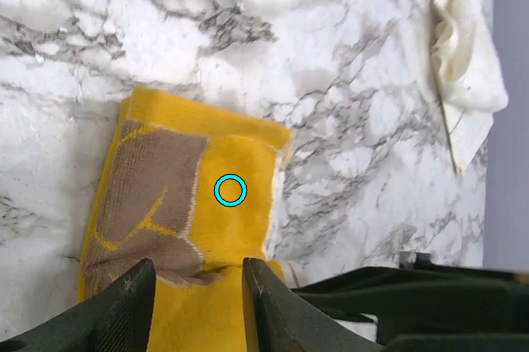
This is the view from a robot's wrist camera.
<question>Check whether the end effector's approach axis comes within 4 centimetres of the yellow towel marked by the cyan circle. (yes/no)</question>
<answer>no</answer>
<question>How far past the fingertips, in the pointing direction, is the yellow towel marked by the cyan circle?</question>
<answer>approx. 8.2 centimetres</answer>
